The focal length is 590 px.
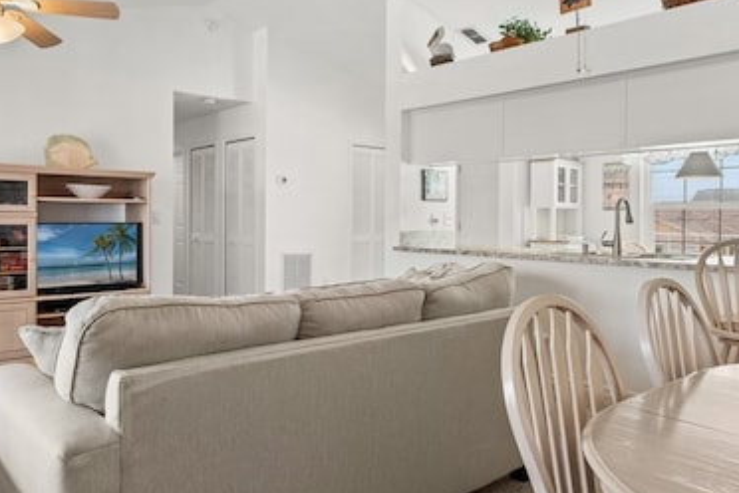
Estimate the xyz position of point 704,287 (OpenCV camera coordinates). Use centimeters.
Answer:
(150, 18, 305)

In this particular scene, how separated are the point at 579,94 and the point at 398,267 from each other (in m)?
1.73

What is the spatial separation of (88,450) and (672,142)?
3.51m

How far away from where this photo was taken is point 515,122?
4282 mm

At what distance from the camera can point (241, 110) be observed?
6.19 m

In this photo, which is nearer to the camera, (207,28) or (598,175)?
(207,28)

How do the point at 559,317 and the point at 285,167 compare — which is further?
the point at 285,167

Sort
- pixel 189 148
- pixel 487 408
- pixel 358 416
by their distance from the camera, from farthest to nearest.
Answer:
pixel 189 148 > pixel 487 408 > pixel 358 416

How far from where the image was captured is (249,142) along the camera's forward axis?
20.2 feet

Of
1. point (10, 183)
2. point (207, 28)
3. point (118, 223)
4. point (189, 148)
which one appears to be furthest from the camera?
point (189, 148)

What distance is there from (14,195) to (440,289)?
11.2 feet

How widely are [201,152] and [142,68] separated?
5.56ft

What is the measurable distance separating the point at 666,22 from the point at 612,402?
2.79 m

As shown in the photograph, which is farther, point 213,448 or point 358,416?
point 358,416

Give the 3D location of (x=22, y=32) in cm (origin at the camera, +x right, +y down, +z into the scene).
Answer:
(-188, -116, 291)

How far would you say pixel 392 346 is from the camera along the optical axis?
1.98m

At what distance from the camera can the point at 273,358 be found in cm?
165

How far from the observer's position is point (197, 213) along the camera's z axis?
6.92m

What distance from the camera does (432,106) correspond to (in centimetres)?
466

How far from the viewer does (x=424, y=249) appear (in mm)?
4501

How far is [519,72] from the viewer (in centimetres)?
415

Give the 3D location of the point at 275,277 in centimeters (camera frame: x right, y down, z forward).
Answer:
(-101, 31, 609)

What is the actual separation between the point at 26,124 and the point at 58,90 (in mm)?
414
